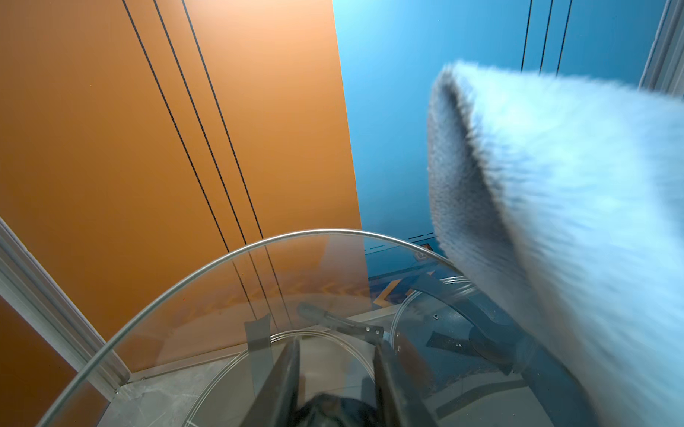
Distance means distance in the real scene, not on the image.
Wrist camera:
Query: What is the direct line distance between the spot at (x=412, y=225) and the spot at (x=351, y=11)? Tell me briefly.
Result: About 38.3 cm apart.
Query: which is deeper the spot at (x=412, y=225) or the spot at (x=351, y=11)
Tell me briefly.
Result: The spot at (x=412, y=225).
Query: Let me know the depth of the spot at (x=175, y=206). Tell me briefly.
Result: The camera is 44.7 cm from the spot at (x=175, y=206).
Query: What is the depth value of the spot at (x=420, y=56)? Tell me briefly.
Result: Somewhere near 41.5 cm.
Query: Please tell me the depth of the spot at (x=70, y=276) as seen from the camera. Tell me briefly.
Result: It's about 47.0 cm away.
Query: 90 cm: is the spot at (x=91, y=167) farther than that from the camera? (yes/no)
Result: No.
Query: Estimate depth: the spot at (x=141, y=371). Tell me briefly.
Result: It's about 12.6 cm away.
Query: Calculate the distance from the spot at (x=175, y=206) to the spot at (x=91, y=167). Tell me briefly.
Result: My estimate is 13.0 cm.
